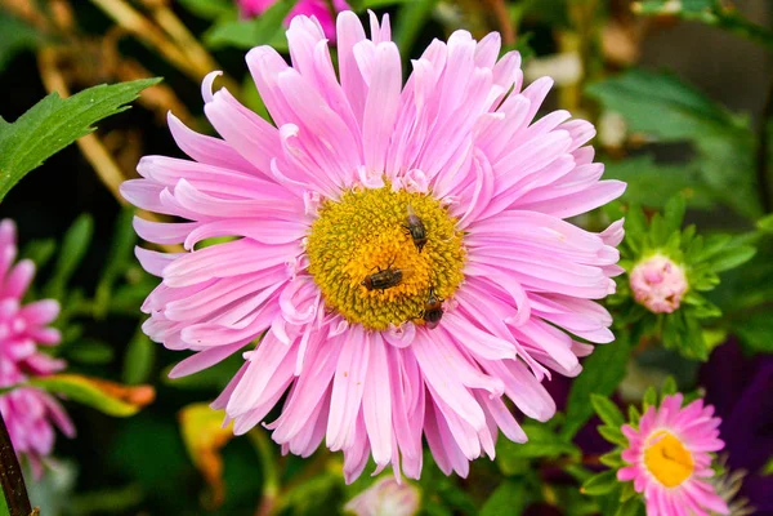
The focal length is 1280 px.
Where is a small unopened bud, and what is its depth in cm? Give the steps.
Location: (658, 284)
Opposite edges: (643, 261), (674, 310)
Span in pixels = √((674 - 643)² + (310 - 261)²) = 58 px
True span ≈ 1.1 cm
Distance = focal length · true span / span in pixels = 1280 · 1.1 / 58 = 24.3 cm
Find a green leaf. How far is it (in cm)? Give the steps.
Location: (688, 125)
Opposite edges: (617, 75), (760, 209)
Span in pixels = √((760 - 617)² + (209 - 75)²) = 196 px
True span ≈ 5.2 cm
Distance = focal length · true span / span in pixels = 1280 · 5.2 / 196 = 34.0 cm
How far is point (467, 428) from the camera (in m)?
0.242
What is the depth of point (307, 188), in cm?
25.3
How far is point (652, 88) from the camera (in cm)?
34.5
